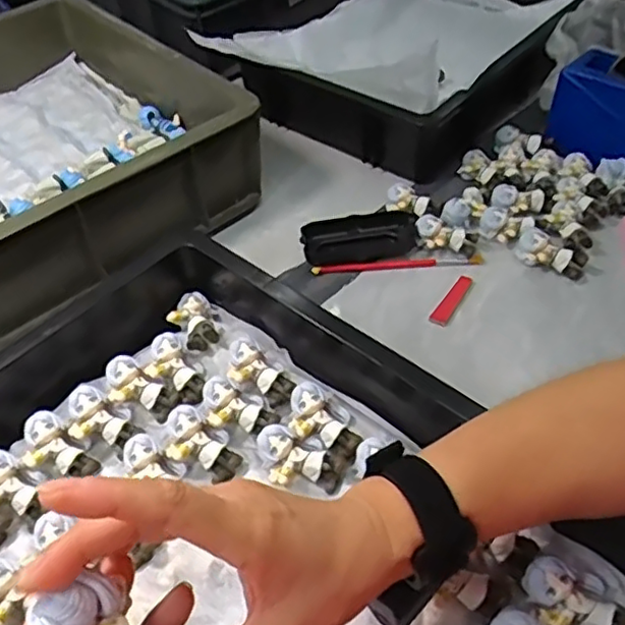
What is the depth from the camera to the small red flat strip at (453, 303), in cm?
58.8
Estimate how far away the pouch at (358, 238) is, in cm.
64.2
